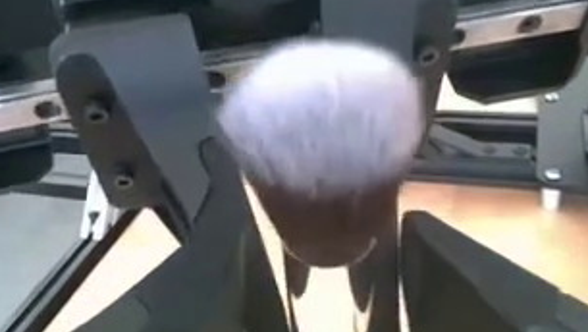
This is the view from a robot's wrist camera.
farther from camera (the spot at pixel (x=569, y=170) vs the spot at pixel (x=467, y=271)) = The spot at pixel (x=569, y=170).
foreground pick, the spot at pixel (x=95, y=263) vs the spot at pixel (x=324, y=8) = The spot at pixel (x=324, y=8).
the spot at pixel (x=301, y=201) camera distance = 7.3 centimeters.
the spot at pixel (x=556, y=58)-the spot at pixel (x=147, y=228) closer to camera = The spot at pixel (x=556, y=58).
